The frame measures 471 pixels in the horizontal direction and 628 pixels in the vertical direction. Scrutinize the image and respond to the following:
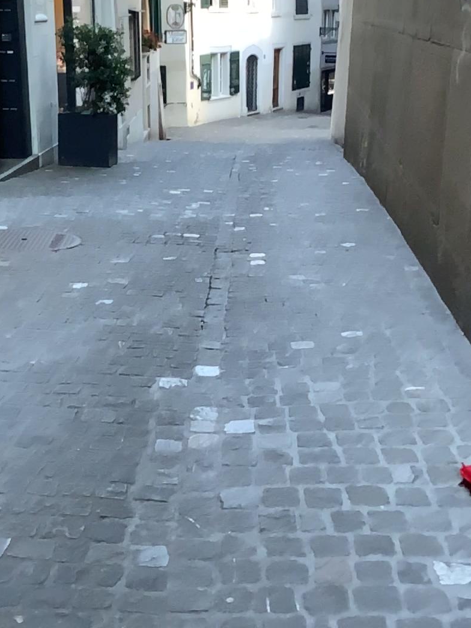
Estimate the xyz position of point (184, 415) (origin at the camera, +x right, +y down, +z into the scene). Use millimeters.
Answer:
(-171, 340, 3249)

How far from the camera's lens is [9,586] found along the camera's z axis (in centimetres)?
221

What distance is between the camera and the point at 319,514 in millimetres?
2581

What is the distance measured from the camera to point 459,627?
209 centimetres

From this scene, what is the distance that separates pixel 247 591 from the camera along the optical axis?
7.33 ft

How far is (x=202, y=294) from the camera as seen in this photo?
477 cm

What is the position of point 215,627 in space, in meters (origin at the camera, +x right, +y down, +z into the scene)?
(-0.04, 0.67, 2.10)

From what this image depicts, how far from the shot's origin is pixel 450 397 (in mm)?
3365

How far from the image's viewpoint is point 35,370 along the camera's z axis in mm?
3600

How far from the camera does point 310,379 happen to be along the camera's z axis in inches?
141

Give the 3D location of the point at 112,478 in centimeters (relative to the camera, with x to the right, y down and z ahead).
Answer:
(-35, 47, 276)

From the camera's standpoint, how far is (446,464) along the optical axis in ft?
9.33
